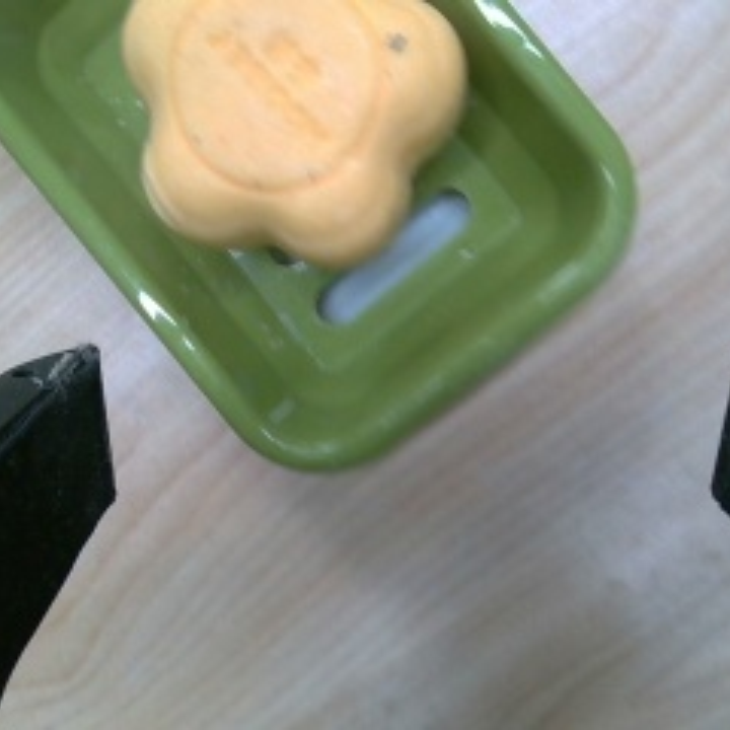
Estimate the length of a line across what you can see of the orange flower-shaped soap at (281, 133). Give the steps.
Real size: about 5.3 cm
Endpoints: (150, 133), (448, 133)
Size in pixels = 448 - 150 = 298 px
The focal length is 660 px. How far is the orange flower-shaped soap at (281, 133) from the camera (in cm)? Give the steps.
Depth = focal length * real size / size in pixels = 660 * 5.3 / 298 = 11.7 cm
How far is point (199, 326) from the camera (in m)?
0.133
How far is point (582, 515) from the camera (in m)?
0.163
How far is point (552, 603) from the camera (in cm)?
16.7
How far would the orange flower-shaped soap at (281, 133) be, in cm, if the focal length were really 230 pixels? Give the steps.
Depth = focal length * real size / size in pixels = 230 * 5.3 / 298 = 4.1 cm
